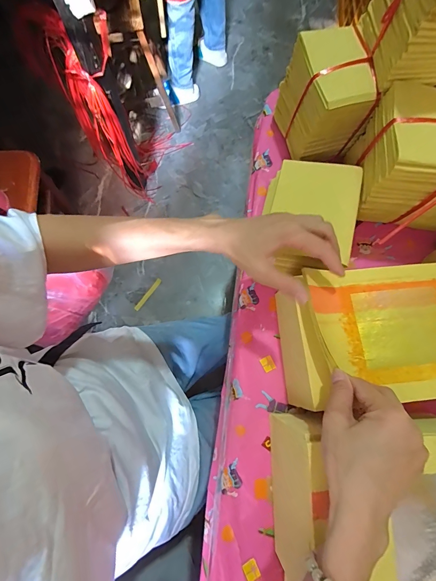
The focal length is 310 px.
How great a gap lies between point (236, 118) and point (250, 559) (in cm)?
156.9

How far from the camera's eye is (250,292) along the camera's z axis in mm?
472

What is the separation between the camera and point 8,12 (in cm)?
112.7

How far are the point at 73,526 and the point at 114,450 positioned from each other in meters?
0.19

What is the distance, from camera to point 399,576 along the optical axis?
0.28 m

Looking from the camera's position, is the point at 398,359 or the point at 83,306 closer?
the point at 398,359

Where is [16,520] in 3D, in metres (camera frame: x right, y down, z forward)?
(-0.126, 0.144, 0.192)

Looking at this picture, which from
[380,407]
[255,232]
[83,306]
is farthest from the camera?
[83,306]

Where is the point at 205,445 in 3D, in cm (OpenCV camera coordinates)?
(-2.2, 28.2, 55.8)

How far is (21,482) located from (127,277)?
1103 millimetres

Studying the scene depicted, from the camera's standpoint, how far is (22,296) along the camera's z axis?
314 millimetres

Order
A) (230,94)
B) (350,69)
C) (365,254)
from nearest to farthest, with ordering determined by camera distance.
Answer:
(350,69) → (365,254) → (230,94)

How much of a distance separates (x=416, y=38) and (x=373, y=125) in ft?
0.38

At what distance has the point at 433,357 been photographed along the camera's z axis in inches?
14.15

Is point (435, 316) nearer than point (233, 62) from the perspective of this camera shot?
Yes

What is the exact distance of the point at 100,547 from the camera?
0.937ft

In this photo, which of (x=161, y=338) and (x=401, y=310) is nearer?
(x=401, y=310)

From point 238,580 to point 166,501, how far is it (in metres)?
0.16

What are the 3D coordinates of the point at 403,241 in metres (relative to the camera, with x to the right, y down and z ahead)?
(0.311, -0.082, 0.514)

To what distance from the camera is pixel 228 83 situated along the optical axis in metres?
1.53

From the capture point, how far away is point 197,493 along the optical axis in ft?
1.73

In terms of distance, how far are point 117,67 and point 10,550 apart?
5.720 feet

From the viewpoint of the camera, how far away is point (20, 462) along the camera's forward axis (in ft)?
0.69
